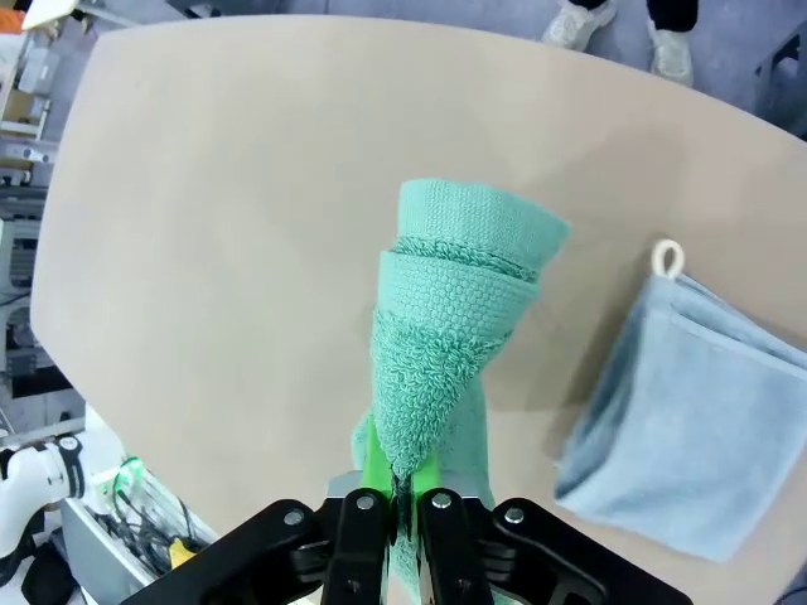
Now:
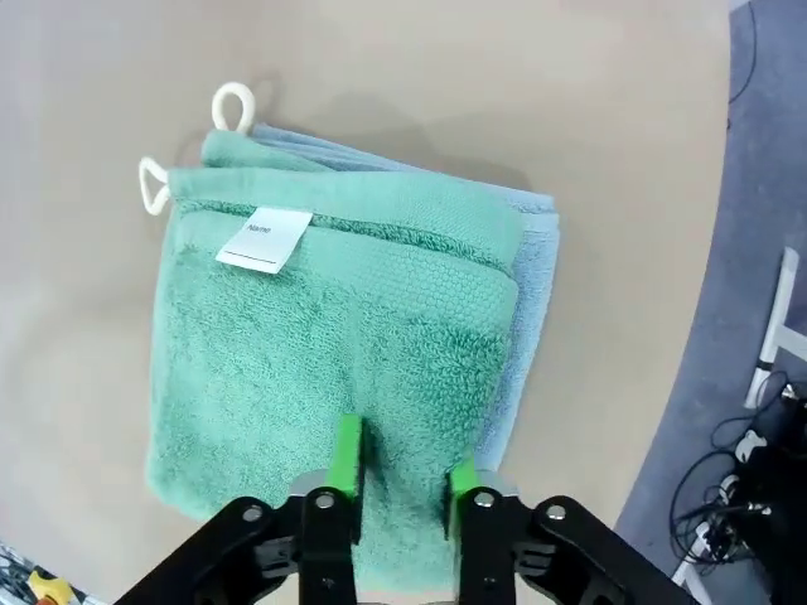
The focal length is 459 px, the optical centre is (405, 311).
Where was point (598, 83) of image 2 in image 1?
out of view
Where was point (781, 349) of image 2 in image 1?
out of view
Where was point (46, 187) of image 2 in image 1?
hidden
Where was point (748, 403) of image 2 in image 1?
out of view
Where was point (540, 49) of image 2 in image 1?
out of view
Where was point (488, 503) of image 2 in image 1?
on the gripper
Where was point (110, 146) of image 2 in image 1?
hidden
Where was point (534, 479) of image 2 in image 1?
[756, 548]
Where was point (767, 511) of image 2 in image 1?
out of view
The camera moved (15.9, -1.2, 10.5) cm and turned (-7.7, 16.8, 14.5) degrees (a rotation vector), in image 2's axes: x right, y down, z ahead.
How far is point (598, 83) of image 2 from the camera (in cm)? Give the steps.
Match in image 1: out of view, so can't triangulate
Estimated depth: about 19.8 cm
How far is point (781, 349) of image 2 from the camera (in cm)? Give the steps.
Match in image 1: out of view, so can't triangulate
Estimated depth: about 106.7 cm
